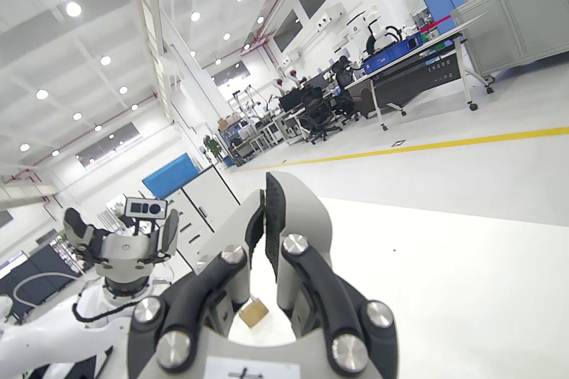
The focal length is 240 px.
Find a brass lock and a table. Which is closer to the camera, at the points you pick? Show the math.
Brass lock: pixel (253, 312), depth ≈ 42.9 cm
Table: pixel (429, 286), depth ≈ 30.1 cm
Comparison: 30.1 < 42.9
Answer: table
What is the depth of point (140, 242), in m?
0.326
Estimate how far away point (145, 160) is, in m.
6.713
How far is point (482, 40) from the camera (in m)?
2.333
